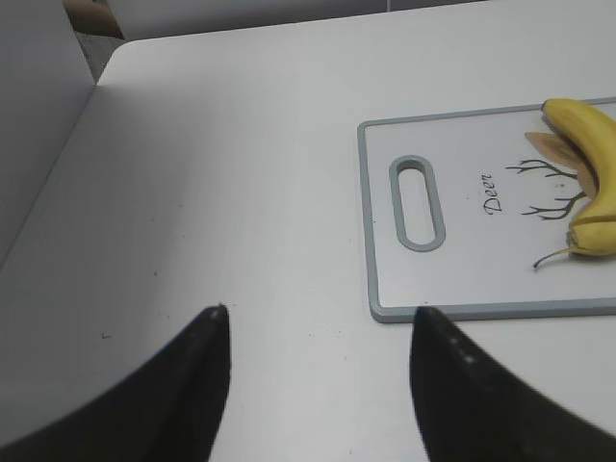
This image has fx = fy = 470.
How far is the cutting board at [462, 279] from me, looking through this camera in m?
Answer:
0.36
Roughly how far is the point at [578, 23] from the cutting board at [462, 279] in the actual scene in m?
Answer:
0.41
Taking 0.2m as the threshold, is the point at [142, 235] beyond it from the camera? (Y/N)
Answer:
Y.
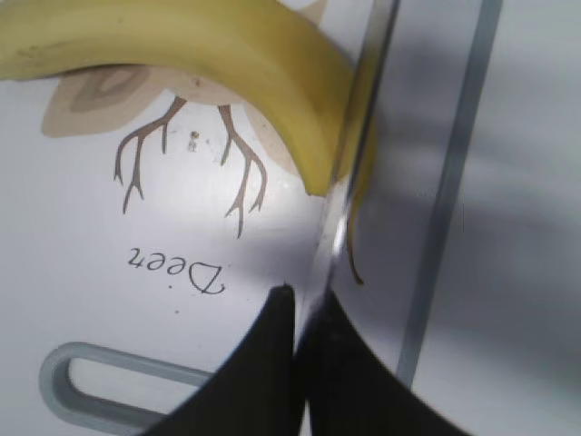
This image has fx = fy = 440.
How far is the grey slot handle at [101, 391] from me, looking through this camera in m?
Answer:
0.20
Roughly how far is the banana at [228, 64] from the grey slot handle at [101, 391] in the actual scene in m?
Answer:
0.16
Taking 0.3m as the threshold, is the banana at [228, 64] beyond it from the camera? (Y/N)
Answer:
N.
